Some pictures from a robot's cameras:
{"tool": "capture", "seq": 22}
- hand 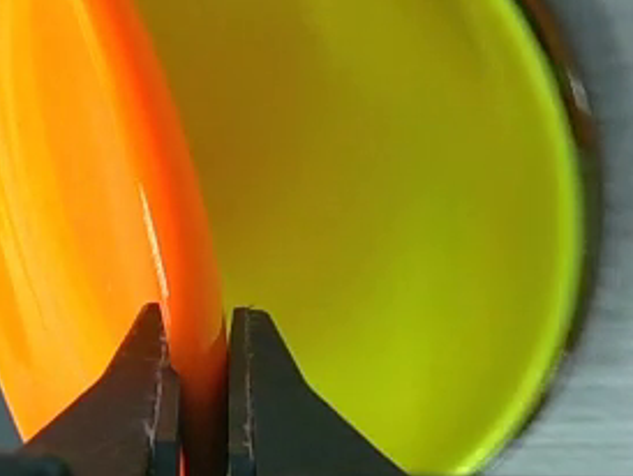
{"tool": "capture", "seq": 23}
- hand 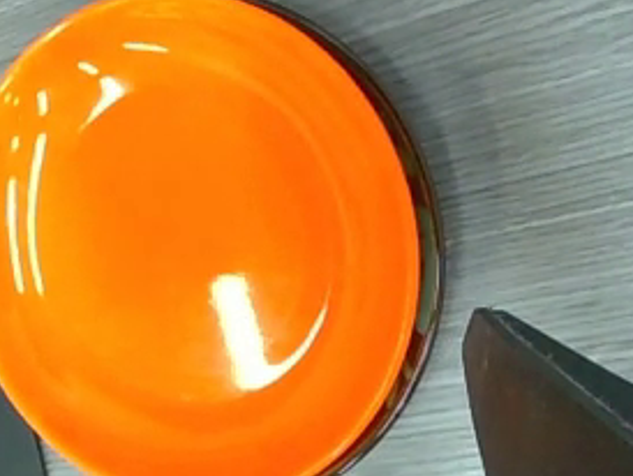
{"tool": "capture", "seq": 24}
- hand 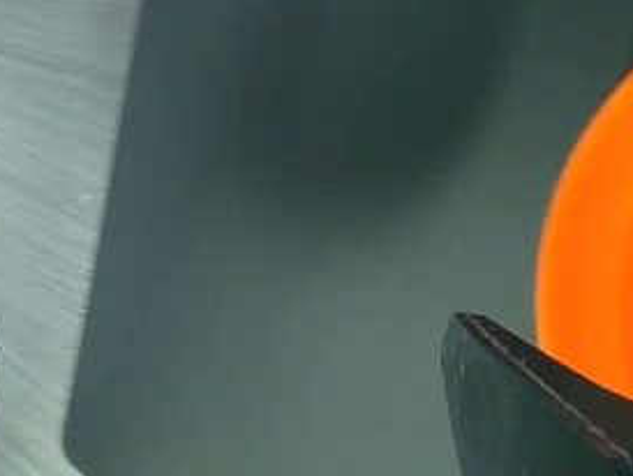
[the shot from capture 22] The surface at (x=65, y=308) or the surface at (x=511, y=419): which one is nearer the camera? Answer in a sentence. The surface at (x=511, y=419) is closer.
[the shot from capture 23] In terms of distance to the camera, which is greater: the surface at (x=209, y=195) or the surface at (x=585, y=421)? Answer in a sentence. I think the surface at (x=209, y=195).
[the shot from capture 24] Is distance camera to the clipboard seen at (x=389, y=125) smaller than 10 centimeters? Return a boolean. False
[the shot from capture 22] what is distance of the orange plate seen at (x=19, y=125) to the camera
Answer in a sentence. I'd say 20.0 centimeters.
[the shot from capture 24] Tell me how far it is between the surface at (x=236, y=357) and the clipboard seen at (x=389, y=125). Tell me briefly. Around 11.0 centimeters.
